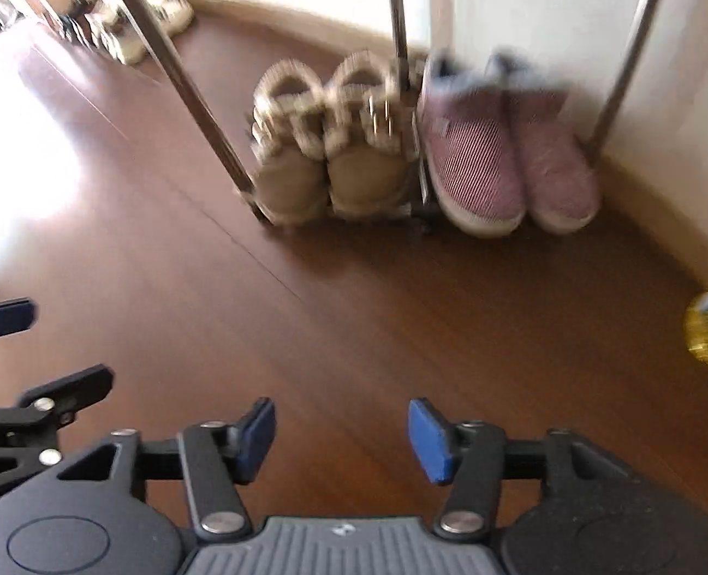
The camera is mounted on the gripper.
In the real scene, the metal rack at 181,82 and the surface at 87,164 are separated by 56.0 cm, point to point.
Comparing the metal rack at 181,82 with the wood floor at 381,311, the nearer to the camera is the metal rack.
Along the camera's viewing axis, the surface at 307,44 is 73.6 cm out.
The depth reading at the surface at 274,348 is 49.4 cm.
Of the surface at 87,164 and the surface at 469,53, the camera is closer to the surface at 469,53.
